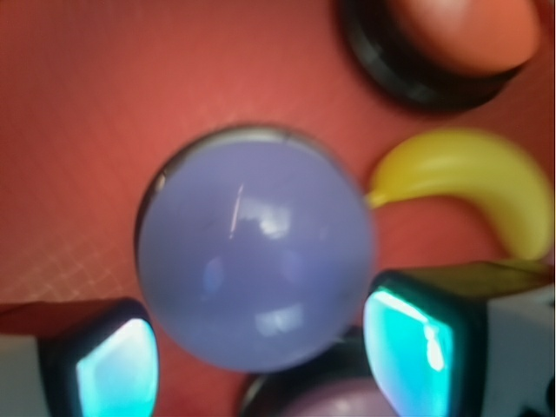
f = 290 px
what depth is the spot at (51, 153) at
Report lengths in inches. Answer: 4.2 in
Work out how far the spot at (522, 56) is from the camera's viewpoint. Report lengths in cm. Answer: 8.6 cm
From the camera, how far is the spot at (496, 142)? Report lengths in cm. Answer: 10.2 cm
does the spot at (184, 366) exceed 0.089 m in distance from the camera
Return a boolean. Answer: true
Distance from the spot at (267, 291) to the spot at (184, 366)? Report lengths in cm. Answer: 6.7 cm
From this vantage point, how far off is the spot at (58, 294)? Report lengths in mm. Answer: 112 mm
